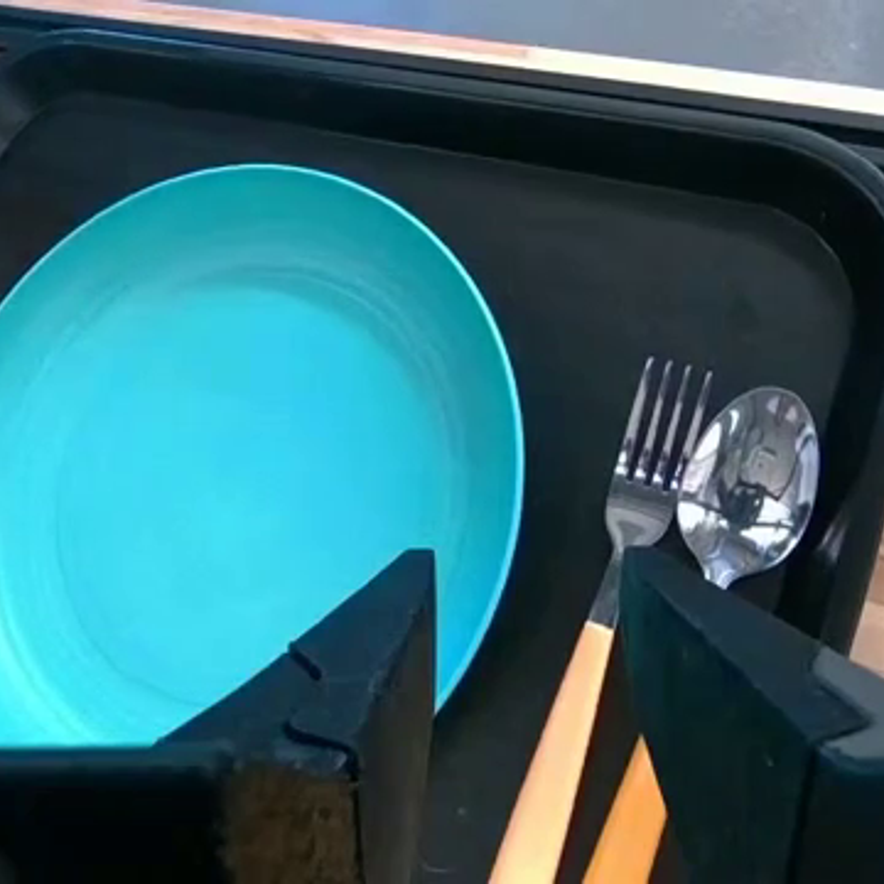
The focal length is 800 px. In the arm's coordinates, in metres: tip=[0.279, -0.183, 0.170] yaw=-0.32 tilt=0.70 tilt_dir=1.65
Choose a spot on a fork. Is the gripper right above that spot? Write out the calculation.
Fork: at (639, 492)
Spot straight below the gripper: (649, 634)
Gap right in the image: about 0.000 m
Gap up in the image: about 0.047 m
Image right, in the arm's axes = (cos(yaw), sin(yaw)) = (cos(-0.32), sin(-0.32)) = (0.949, -0.315)
Image up, in the arm's axes = (-sin(yaw), cos(yaw)) = (0.315, 0.949)
Move = gap right * image right + gap up * image up = 0.000 * (0.949, -0.315) + 0.047 * (0.315, 0.949) = (0.015, 0.045) m
Goal = tip + move = (0.279, -0.183) + (0.015, 0.045) = (0.294, -0.138) m
Distance to move = sqrt(0.015^2 + 0.045^2) = 0.047 m
Lined up (within 0.02 m)? 0.047 >= 0.02, so no
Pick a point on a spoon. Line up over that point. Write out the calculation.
Spoon: at (750, 482)
Spot straight below the gripper: (649, 634)
Gap right in the image: about 0.036 m
Gap up in the image: about 0.047 m
Image right, in the arm's axes = (cos(yaw), sin(yaw)) = (cos(-0.32), sin(-0.32)) = (0.949, -0.315)
Image up, in the arm's axes = (-sin(yaw), cos(yaw)) = (0.315, 0.949)
Move = gap right * image right + gap up * image up = 0.036 * (0.949, -0.315) + 0.047 * (0.315, 0.949) = (0.049, 0.033) m
Goal = tip + move = (0.279, -0.183) + (0.049, 0.033) = (0.328, -0.150) m
Distance to move = sqrt(0.049^2 + 0.033^2) = 0.059 m
Lined up before moving (within 0.02 m)? 0.059 >= 0.02, so no
